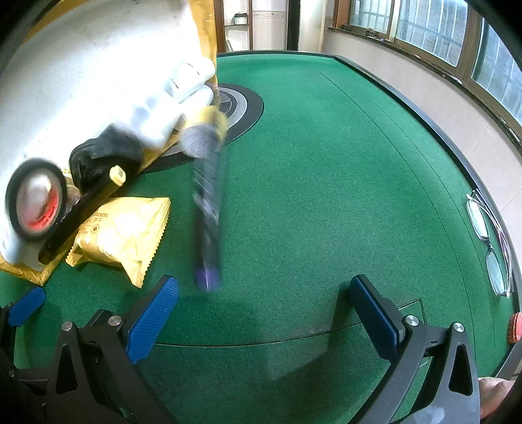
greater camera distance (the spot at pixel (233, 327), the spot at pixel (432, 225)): the spot at pixel (432, 225)
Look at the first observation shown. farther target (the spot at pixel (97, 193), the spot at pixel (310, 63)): the spot at pixel (310, 63)
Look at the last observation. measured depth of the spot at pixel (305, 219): 6 inches
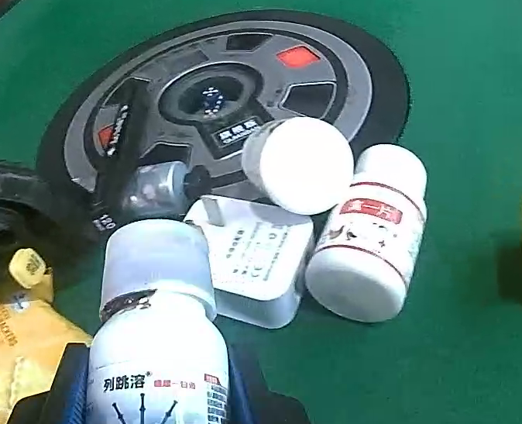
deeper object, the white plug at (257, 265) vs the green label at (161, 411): the white plug
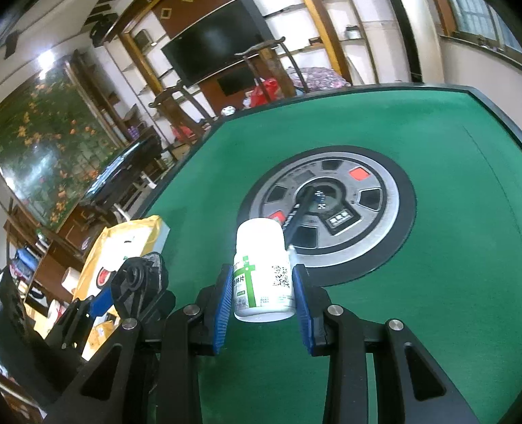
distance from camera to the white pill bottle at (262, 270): 4 inches
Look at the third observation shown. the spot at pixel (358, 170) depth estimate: 10 inches
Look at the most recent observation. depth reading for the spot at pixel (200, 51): 68 inches
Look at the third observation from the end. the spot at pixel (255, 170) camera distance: 7 inches
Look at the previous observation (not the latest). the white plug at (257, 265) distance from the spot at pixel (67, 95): 9 inches
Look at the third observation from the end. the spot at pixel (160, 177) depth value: 7 inches
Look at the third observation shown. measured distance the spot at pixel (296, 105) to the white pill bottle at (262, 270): 20 inches
